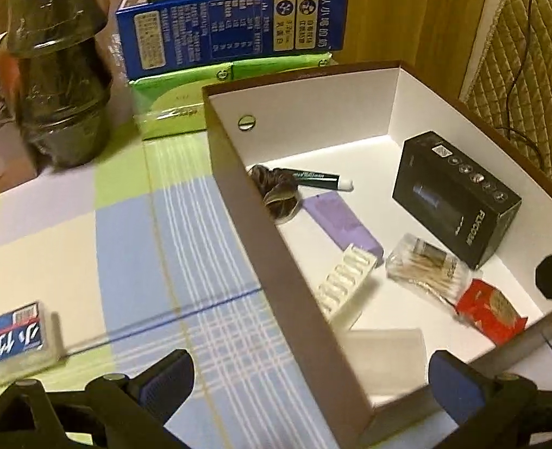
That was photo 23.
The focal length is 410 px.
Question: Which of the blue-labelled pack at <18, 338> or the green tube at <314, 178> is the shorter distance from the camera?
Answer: the blue-labelled pack

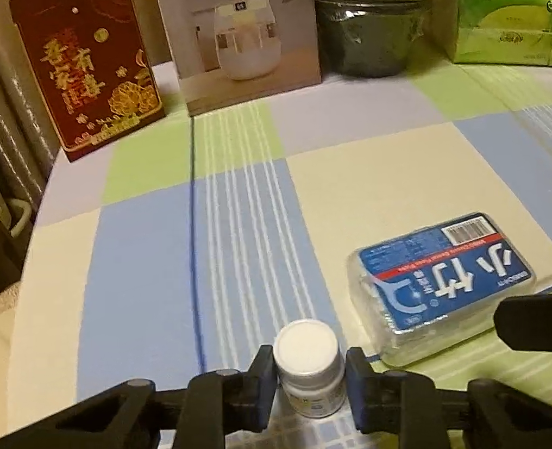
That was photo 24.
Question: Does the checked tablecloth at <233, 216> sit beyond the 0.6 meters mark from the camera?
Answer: no

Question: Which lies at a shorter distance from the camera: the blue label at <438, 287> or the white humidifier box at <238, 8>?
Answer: the blue label

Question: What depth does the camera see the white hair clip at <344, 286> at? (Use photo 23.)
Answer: 0.312 meters

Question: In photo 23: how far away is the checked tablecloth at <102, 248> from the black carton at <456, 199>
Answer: 0.361 meters

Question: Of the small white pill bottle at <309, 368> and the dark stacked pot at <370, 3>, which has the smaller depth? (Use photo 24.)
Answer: the small white pill bottle

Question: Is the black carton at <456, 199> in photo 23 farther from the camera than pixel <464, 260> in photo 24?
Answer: yes

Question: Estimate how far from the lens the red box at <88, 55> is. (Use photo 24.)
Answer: 0.298 meters

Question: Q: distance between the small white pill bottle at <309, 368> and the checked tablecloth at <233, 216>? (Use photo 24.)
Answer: 0.149 meters

